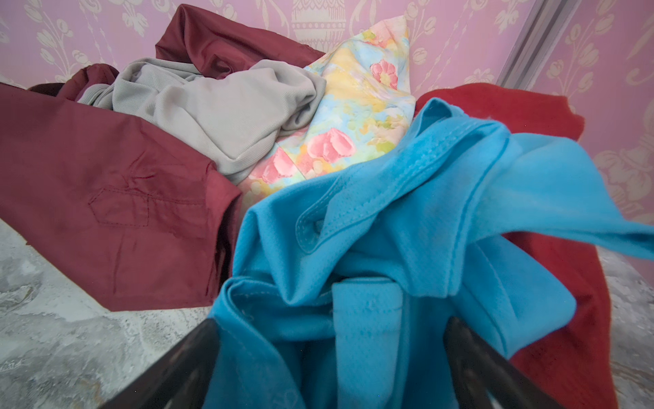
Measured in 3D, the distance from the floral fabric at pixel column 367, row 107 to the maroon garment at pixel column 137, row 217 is 203 mm.
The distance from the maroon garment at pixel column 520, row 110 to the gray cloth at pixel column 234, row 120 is 237 mm.
